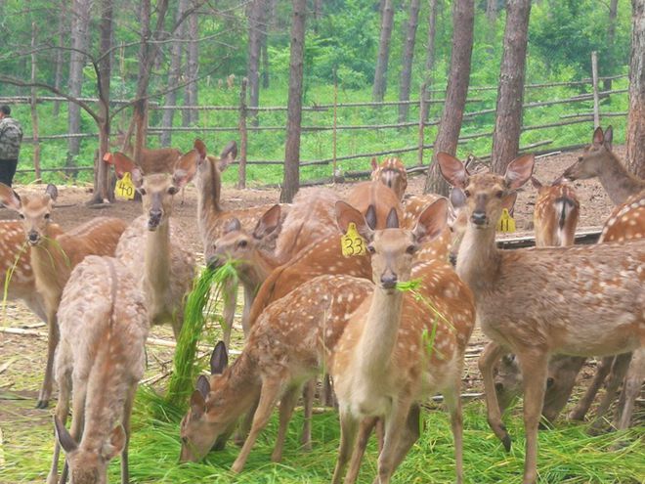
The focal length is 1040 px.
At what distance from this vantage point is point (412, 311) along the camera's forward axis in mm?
5387

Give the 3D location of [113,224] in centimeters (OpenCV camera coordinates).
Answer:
(-163, -14, 816)

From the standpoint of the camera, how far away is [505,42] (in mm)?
12312

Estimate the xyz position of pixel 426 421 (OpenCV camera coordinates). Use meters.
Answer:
(0.62, 1.08, 6.26)

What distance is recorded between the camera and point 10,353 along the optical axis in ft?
26.5

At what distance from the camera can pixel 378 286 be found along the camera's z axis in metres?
4.61

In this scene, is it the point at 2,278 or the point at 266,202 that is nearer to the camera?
the point at 2,278

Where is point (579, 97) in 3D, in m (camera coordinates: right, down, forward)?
(5.86, -3.30, 23.83)

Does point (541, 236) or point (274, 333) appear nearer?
point (274, 333)

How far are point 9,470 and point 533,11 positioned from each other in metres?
28.0

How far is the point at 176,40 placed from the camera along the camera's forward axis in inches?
527

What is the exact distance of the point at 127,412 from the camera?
18.5 feet

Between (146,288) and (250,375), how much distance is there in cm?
139

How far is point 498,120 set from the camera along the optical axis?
488 inches

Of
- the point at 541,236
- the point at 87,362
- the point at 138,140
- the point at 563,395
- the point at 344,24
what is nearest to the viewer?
the point at 87,362

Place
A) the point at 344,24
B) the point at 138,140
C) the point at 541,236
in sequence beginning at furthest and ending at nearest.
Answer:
the point at 344,24 → the point at 138,140 → the point at 541,236

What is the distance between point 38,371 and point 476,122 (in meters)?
22.8

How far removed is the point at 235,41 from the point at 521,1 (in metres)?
20.5

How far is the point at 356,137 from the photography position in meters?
27.9

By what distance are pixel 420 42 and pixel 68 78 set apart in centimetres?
1277

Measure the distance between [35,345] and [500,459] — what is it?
406cm

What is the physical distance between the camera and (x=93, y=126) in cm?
3017

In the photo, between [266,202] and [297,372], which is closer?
[297,372]
